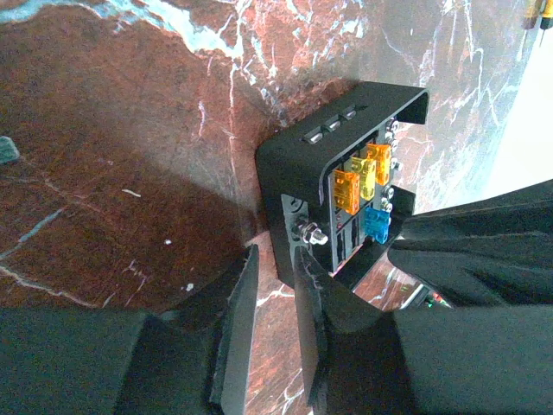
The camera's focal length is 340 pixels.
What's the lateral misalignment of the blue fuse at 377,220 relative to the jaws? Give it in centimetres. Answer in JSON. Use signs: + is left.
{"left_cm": -5.6}
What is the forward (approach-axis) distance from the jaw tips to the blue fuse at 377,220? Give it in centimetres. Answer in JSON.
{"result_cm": 2.1}
